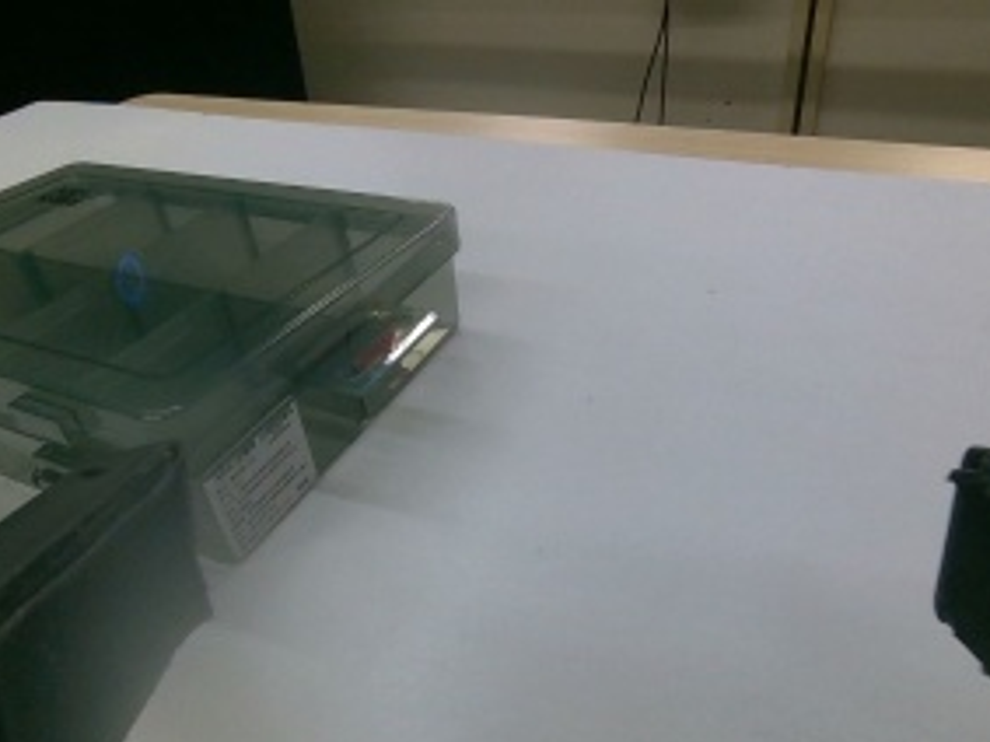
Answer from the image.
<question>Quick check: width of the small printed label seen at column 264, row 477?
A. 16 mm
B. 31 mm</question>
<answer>B. 31 mm</answer>
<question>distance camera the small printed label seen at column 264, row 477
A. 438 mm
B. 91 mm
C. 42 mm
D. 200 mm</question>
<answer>D. 200 mm</answer>
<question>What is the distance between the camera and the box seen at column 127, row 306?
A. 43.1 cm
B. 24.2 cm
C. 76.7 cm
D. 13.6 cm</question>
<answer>B. 24.2 cm</answer>
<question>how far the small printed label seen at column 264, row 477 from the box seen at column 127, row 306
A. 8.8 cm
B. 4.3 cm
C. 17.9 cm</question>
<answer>A. 8.8 cm</answer>
